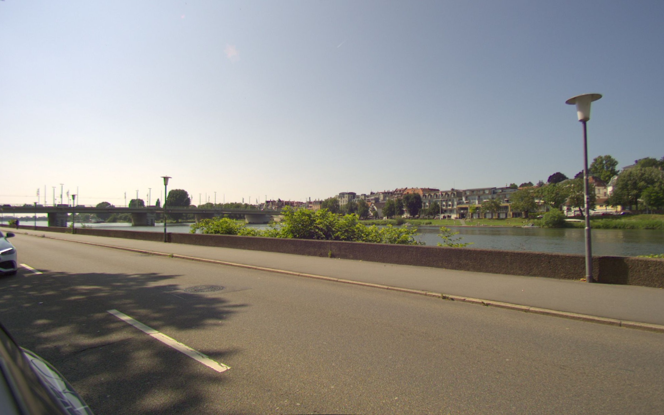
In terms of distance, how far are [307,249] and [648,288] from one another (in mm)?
9483

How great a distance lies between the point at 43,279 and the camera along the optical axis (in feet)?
28.0

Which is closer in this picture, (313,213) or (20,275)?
(20,275)

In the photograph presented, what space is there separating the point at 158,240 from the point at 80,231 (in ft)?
58.9

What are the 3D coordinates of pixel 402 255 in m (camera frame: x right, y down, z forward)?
(2.28, 1.44, 10.39)

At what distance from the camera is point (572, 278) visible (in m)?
7.56

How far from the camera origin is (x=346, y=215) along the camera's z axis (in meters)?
13.6

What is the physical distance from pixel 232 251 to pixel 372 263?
735 centimetres

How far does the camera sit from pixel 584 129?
7448 mm

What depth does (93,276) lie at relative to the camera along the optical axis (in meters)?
8.89

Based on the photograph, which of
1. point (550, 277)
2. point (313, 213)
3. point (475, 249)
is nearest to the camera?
point (550, 277)

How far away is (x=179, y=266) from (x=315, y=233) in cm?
533

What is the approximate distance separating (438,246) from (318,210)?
19.8ft

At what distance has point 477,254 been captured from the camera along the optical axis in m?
8.92

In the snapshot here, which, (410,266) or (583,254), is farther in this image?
(410,266)

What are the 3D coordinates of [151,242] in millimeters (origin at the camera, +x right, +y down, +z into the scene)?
(-11395, 2278, 22460)

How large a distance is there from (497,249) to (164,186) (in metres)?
19.1

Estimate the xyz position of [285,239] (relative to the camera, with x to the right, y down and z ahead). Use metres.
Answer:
(-1.72, 1.33, 14.18)

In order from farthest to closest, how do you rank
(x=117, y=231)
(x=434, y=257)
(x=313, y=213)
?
(x=117, y=231)
(x=313, y=213)
(x=434, y=257)

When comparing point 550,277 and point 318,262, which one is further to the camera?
point 318,262

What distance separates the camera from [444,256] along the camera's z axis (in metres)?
9.55

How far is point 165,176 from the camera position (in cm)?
2121

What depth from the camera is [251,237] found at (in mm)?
15780
